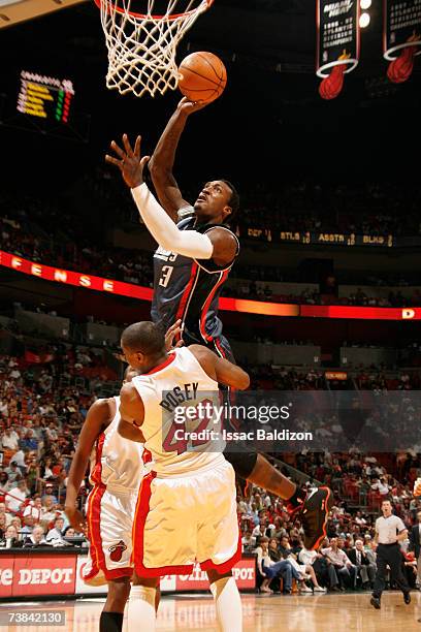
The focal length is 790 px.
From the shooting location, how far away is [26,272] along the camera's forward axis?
18562 millimetres

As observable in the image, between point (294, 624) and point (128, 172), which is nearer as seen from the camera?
point (128, 172)

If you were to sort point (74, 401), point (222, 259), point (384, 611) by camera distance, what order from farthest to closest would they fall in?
point (74, 401) > point (384, 611) > point (222, 259)

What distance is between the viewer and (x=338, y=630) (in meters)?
7.91

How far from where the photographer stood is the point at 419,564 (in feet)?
33.1

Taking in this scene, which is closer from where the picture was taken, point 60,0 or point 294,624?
point 60,0

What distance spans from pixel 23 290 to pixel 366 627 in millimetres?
14808

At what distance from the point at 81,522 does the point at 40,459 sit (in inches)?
392

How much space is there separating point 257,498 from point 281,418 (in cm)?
756

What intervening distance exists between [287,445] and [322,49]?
36.7ft

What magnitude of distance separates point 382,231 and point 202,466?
76.9 feet

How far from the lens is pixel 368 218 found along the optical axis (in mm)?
26906

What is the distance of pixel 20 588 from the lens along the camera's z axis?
31.6 ft

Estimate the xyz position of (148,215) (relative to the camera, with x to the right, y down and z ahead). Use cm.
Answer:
(-31, -49, 386)

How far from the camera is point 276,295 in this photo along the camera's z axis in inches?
983

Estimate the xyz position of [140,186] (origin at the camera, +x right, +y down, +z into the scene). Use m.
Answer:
(-0.34, -0.63, 3.85)

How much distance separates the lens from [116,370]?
70.1 ft

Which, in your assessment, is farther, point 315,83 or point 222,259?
point 315,83

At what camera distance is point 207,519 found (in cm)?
364

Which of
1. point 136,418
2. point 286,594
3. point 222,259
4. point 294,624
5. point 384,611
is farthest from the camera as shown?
point 286,594

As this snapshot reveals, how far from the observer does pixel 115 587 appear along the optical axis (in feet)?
14.8

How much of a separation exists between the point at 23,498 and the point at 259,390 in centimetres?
1186

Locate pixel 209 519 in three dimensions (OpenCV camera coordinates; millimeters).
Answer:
(-2, 945, 3648)
